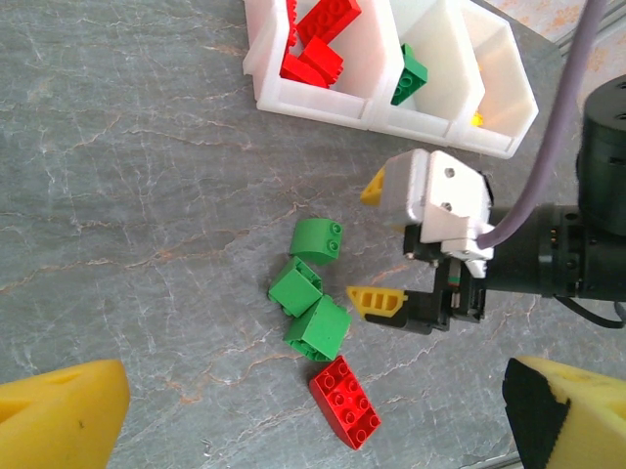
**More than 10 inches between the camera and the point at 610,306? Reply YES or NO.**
YES.

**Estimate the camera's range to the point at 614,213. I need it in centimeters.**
18.8

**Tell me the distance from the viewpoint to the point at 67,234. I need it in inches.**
9.9

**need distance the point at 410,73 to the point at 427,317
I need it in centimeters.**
27.2

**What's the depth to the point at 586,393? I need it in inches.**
2.7

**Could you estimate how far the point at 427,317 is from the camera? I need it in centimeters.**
24.2

